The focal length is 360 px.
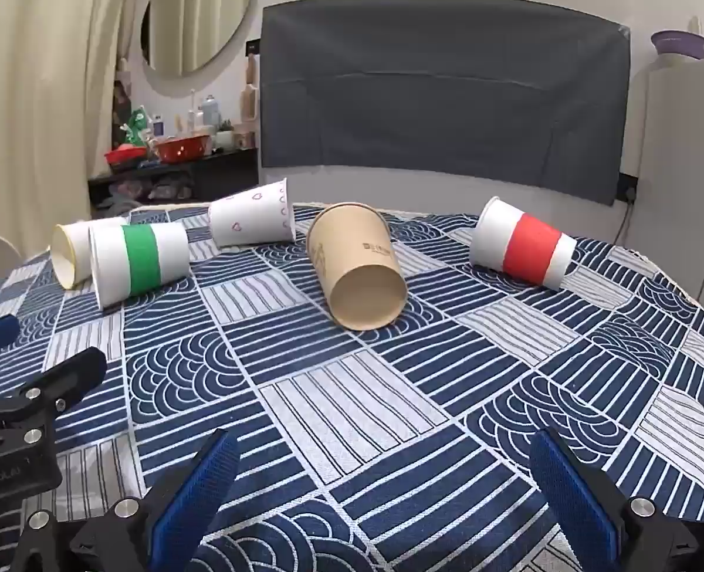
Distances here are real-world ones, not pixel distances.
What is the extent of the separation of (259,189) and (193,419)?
0.273 meters

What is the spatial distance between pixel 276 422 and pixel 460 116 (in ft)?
3.271

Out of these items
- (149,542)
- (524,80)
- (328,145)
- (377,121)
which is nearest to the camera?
(149,542)

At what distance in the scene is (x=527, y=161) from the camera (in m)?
0.909

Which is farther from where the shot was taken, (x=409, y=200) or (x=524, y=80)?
(x=409, y=200)

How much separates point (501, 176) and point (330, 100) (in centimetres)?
56.5

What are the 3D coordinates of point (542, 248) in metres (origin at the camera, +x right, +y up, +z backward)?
(0.165, 0.037, -0.283)

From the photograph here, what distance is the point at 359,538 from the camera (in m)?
0.107

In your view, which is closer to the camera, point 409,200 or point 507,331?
point 507,331

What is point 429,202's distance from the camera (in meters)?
1.055

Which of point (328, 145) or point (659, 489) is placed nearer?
point (659, 489)

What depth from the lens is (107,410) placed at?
0.524ft

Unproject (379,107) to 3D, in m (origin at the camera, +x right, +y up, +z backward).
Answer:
(0.073, 0.535, -0.983)

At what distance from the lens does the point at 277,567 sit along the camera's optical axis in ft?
0.312

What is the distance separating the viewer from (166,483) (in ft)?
0.237

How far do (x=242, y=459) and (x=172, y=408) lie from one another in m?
0.055

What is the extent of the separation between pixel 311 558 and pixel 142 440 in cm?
10.2

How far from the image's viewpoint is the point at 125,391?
0.176m

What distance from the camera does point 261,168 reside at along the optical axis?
1.196 meters

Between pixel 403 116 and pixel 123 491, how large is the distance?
106.7 centimetres

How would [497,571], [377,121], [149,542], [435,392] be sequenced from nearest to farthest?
1. [149,542]
2. [497,571]
3. [435,392]
4. [377,121]

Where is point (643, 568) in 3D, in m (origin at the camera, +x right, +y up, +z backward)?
(0.055, -0.052, -0.035)

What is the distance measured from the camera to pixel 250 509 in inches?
4.62
